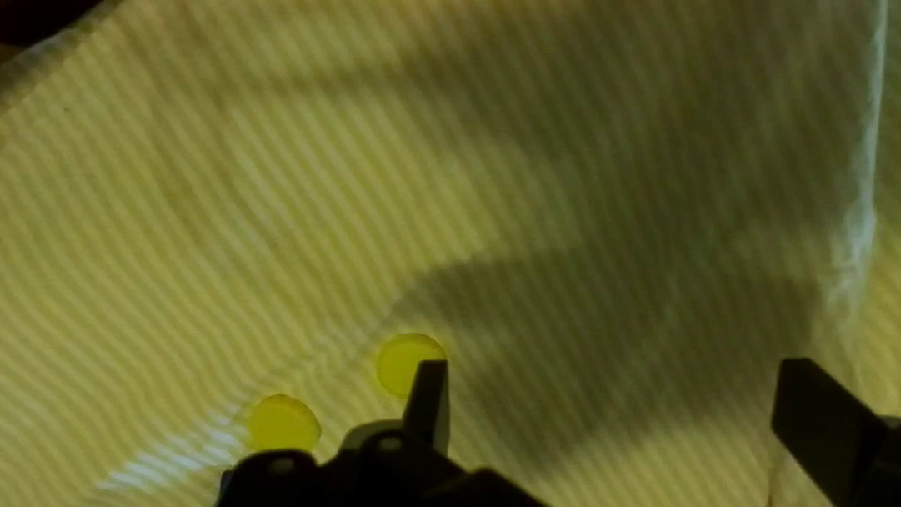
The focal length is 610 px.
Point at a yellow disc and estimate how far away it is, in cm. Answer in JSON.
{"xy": [396, 369], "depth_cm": 27.6}
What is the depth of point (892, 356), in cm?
24.4
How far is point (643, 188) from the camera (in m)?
0.246
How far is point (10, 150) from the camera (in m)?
0.248
